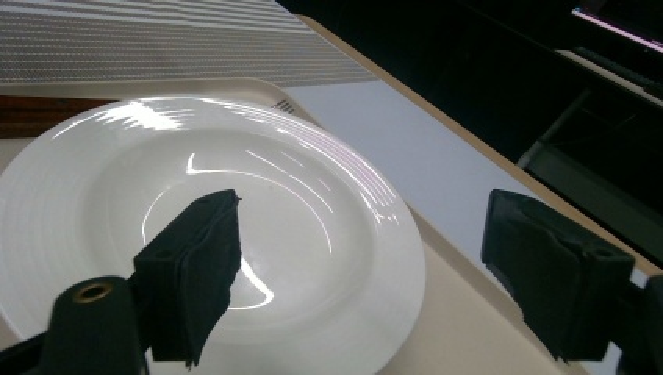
Next: the spot at pixel (183,308) or the plate seen at (94,194), which is closer to the camera? Answer: the spot at pixel (183,308)
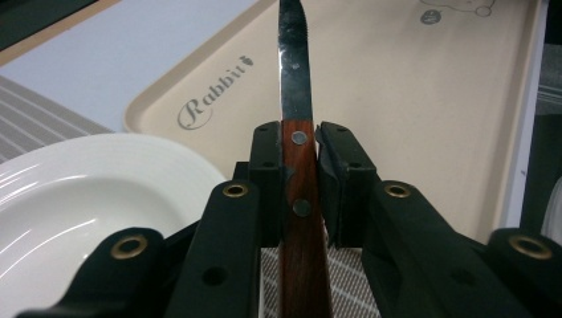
Next: the spot at pixel (325,293) or the spot at pixel (24,259), which is closer to the camera? Answer: the spot at pixel (325,293)
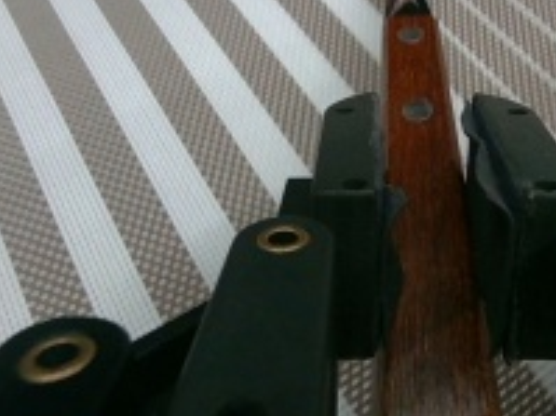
Next: the placemat seen at (71,90) or the fork seen at (417,60), which is closer to the camera? Answer: the fork
